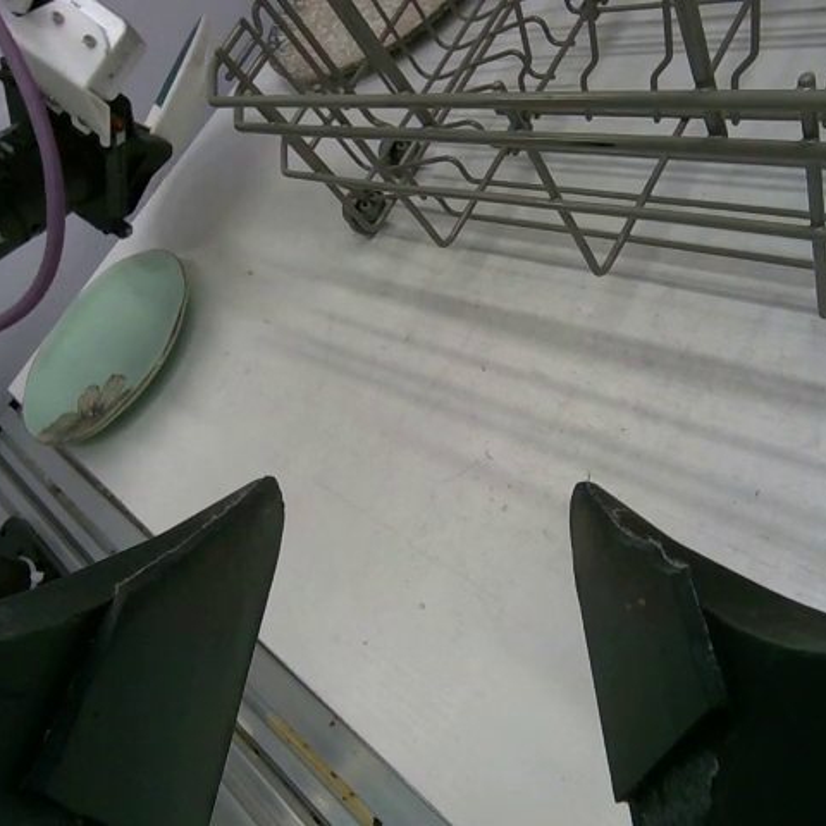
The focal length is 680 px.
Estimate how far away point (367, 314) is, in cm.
47.1
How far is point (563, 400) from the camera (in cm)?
36.3
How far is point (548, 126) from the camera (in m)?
0.440
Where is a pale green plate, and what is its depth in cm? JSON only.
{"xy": [110, 343], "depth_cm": 60.8}
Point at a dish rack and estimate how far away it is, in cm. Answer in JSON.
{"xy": [764, 179], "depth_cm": 36.0}
